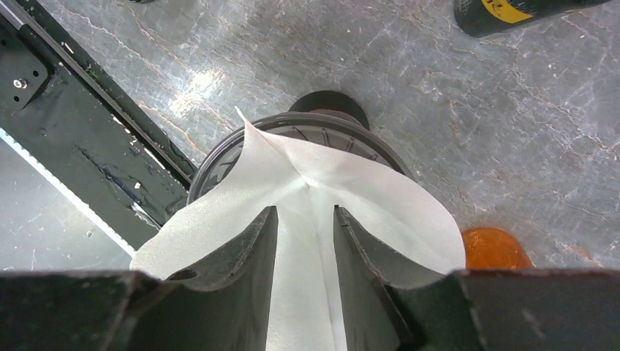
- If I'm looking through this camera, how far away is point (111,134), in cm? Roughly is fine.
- approximately 35 cm
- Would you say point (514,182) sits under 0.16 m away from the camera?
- nope
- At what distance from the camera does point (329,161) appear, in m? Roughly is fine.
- approximately 0.11 m
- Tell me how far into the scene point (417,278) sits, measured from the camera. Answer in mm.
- approximately 69 mm
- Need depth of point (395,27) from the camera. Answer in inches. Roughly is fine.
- approximately 12 in
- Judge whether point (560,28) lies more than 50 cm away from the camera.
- nope
